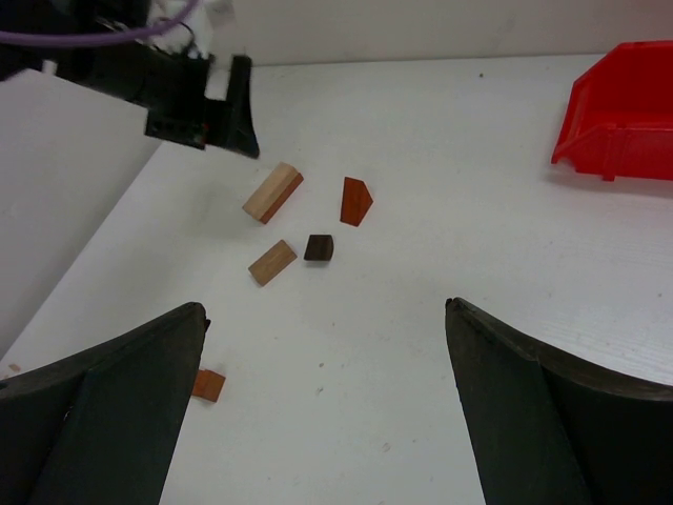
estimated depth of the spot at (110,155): 0.758 meters.
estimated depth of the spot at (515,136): 0.507 meters.
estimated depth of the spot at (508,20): 0.538 meters.
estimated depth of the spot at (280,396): 0.447 meters.
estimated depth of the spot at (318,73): 0.732 meters.
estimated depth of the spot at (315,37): 0.698 meters.
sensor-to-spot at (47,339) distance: 0.638 meters.
